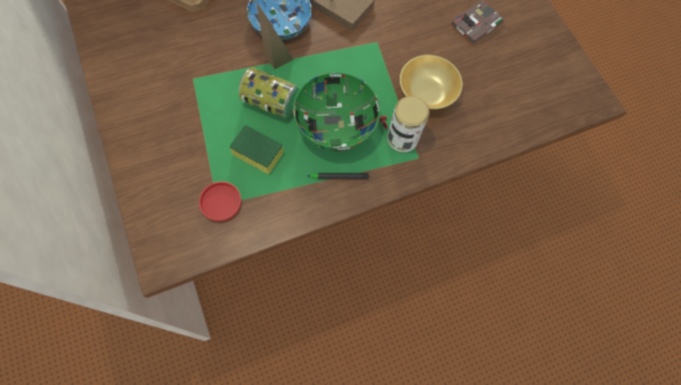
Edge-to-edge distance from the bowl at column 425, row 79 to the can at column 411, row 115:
3.3 cm
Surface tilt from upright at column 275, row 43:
0°
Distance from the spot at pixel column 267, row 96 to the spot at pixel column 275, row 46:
11.7 cm
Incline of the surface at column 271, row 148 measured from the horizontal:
0°
